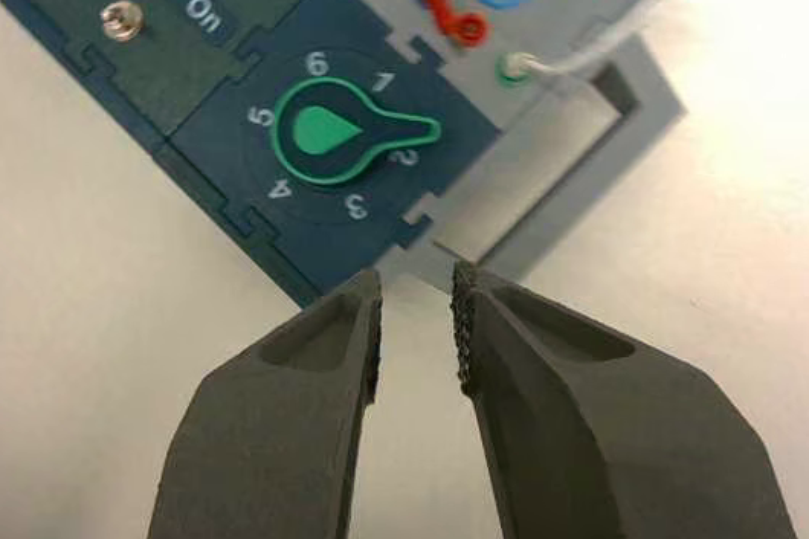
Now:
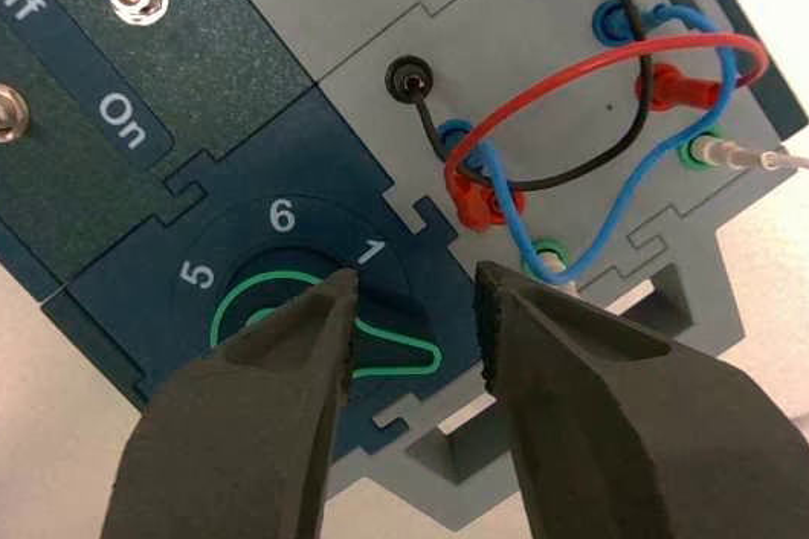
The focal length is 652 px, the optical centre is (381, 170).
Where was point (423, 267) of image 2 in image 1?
[423, 88]
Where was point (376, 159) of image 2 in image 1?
[377, 15]
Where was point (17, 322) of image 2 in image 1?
[127, 259]
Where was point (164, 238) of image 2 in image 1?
[235, 93]
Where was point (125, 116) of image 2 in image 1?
[205, 11]
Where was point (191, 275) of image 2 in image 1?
[256, 117]
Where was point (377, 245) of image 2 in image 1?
[387, 76]
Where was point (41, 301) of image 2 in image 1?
[152, 152]
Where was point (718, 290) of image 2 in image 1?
[653, 77]
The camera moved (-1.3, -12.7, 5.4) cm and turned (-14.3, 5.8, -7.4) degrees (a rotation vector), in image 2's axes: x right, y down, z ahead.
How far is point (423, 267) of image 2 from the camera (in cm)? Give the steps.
In image 1: (423, 88)
Lens distortion: small
Without the rotation = (423, 88) rotated by (14.3, -5.8, 7.4) degrees = (379, -83)
Disparity in y = -83 − 267 = -350 px
Pixels from centre = -83 − 170 = -253 px
Depth = (focal length × move down − pixels from centre × move ahead) / disparity = (652 × (-12.7) − (-253) × 5.4) / (-350) = (-8280.4 − (-1366.2)) / (-350) = -6914.2 / (-350) = 19.8 cm
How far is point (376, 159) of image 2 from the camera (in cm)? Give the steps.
In image 1: (377, 15)
Lens distortion: small
Without the rotation = (377, 15) rotated by (14.3, -5.8, 7.4) degrees = (340, -176)
Disparity in y = -176 − 159 = -335 px
Pixels from centre = -176 − 170 = -346 px
Depth = (focal length × move down − pixels from centre × move ahead) / disparity = (652 × (-12.7) − (-346) × 5.4) / (-335) = (-8280.4 − (-1868.4)) / (-335) = -6412 / (-335) = 19.1 cm
